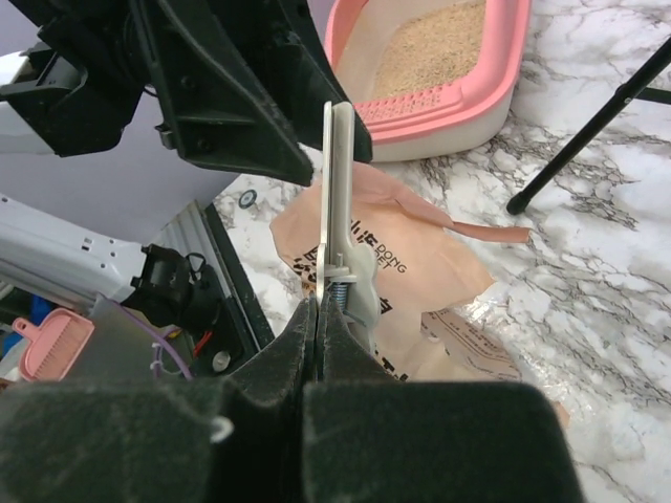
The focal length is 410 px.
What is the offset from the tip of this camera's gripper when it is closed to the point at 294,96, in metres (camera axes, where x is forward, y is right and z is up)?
(0.065, -0.017, 0.101)

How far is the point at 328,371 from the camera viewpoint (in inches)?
3.27

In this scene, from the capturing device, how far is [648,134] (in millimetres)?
427

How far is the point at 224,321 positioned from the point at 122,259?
0.17 metres

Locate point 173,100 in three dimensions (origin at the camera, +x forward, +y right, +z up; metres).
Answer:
(0.194, -0.078, 0.073)

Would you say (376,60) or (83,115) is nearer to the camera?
(83,115)

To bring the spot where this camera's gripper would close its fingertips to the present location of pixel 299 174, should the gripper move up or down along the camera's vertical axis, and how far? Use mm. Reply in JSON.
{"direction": "up", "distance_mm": 53}

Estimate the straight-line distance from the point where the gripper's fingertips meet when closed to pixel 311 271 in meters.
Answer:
0.18

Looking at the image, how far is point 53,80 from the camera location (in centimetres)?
25.5

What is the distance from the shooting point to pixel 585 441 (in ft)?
1.08

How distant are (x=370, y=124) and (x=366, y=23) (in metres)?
0.28

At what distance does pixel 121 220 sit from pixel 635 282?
804mm

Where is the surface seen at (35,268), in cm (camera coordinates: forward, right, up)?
(46.4, -34.6, -1.7)

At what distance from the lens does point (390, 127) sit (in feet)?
1.65

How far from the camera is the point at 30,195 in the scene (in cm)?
68.4

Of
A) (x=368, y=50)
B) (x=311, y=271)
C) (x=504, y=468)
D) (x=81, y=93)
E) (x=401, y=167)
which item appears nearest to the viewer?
(x=504, y=468)

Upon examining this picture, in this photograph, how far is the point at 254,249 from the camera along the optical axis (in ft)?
2.15

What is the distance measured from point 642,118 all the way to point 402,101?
26.3cm

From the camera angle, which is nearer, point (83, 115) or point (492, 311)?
point (83, 115)

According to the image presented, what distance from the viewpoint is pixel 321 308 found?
0.13 metres

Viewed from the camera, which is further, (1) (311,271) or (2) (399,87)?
(2) (399,87)

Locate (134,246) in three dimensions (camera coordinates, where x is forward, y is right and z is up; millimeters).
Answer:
(508, -253, 9)

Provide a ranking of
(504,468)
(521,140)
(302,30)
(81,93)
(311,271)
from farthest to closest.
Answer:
1. (521,140)
2. (311,271)
3. (81,93)
4. (302,30)
5. (504,468)

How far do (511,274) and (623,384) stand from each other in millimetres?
138

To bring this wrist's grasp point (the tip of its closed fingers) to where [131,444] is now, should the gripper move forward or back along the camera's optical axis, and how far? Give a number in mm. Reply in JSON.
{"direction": "back", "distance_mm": 118}

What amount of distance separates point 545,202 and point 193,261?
54.0cm

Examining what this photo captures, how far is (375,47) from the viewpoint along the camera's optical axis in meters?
0.70
